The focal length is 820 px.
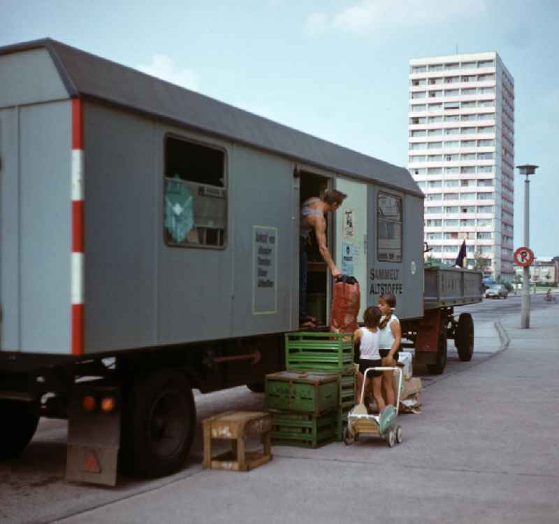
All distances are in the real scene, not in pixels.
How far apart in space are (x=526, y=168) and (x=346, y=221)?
19055 mm

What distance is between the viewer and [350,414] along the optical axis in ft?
27.2

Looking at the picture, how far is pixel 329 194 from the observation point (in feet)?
32.1

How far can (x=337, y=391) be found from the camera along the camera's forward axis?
8594 millimetres

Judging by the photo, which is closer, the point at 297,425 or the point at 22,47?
the point at 22,47

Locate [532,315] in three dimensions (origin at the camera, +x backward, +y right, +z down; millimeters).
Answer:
(-40156, 12452, 2611)

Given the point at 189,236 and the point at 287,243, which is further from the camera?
the point at 287,243

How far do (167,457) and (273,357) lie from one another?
2.53m

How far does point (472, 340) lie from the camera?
17.3 meters

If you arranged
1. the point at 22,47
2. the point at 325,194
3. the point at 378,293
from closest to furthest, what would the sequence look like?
the point at 22,47 < the point at 325,194 < the point at 378,293

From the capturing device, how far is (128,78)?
6.80 m

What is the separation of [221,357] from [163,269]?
1.54 metres

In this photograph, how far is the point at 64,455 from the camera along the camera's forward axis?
7.86 meters

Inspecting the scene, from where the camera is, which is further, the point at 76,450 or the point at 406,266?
the point at 406,266

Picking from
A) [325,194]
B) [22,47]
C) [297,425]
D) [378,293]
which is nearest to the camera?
[22,47]

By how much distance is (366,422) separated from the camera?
8.19 m

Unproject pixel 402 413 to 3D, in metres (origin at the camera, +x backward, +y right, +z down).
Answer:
(-10.30, 1.55, 1.91)

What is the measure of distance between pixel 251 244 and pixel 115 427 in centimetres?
262

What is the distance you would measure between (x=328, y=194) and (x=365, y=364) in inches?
81.1

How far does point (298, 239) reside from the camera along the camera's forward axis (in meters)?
9.38

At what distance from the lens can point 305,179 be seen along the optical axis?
10.8 metres

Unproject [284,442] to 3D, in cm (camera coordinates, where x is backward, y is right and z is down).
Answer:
(-834, 5, 184)

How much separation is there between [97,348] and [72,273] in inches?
23.0
